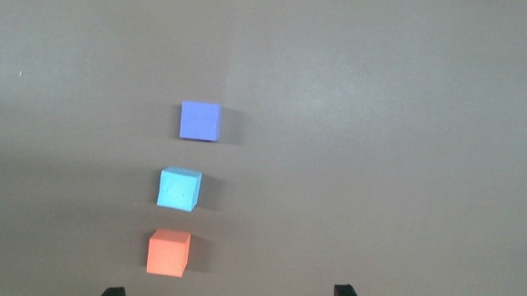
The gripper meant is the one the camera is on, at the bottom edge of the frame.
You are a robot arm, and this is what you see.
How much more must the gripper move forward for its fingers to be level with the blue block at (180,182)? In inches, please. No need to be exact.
Counting only the direction the gripper points, the blue block at (180,182) is ahead of the jaw tips by 17 inches.

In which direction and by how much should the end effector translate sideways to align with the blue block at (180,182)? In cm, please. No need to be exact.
The left/right displacement of the blue block at (180,182) relative to the tool tip is 11 centimeters left.

